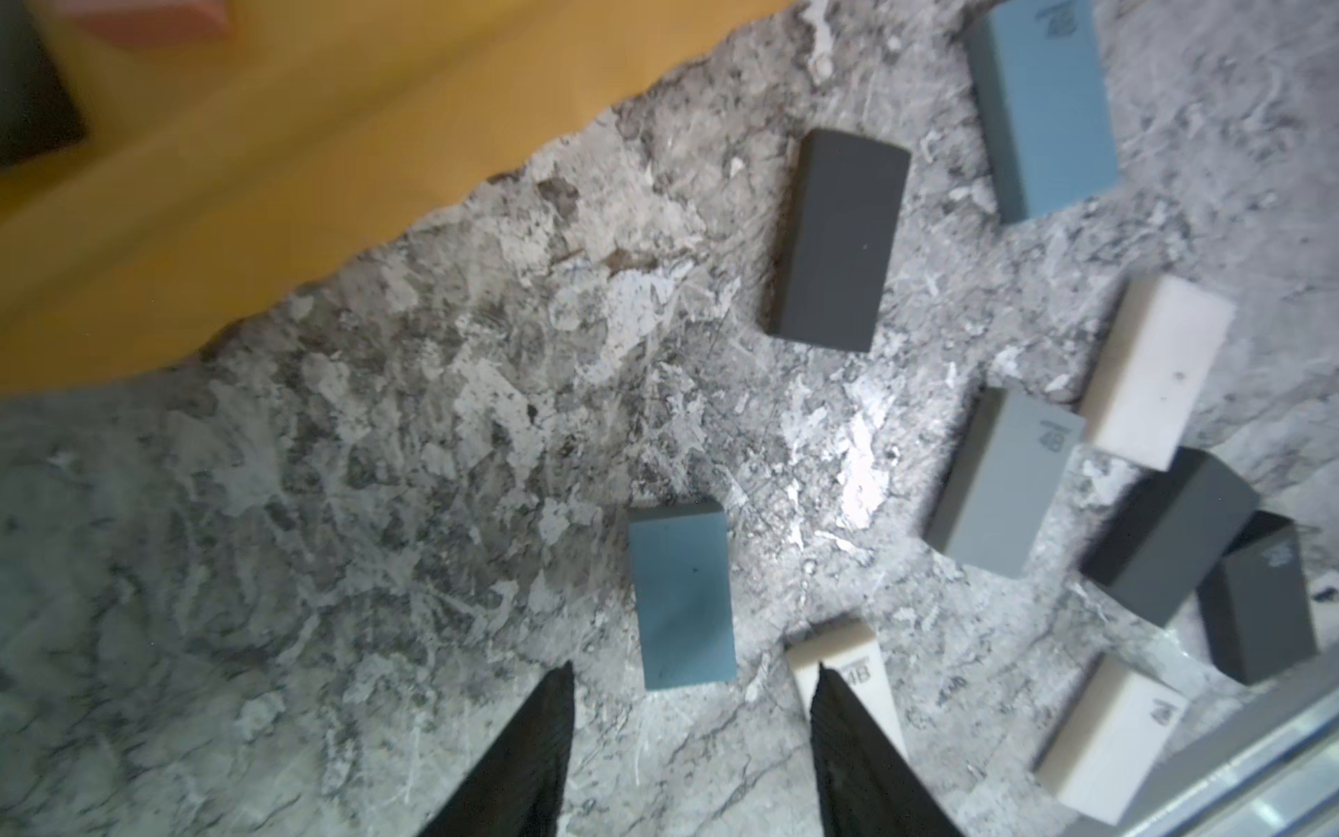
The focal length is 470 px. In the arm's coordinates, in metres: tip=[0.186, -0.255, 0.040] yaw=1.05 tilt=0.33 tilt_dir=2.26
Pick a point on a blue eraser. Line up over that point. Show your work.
Blue eraser: at (681, 593)
Where the gripper would land: (673, 623)
Offset right in the picture: about 0.002 m
Offset up in the picture: about 0.007 m
Picture right, in the arm's axes = (cos(yaw), sin(yaw)) = (cos(1.05), sin(1.05)) = (0.498, 0.867)
Picture up, in the arm's axes = (-sin(yaw), cos(yaw)) = (-0.867, 0.498)
Move = offset right * picture right + offset up * picture up = 0.002 * (0.498, 0.867) + 0.007 * (-0.867, 0.498) = (-0.005, 0.005) m
Goal = tip + move = (0.186, -0.255) + (-0.005, 0.005) = (0.181, -0.250) m
Length of the move = sqrt((-0.005)^2 + 0.005^2) = 0.007 m
Lined up already (within 0.02 m)? 0.007 < 0.02, so yes
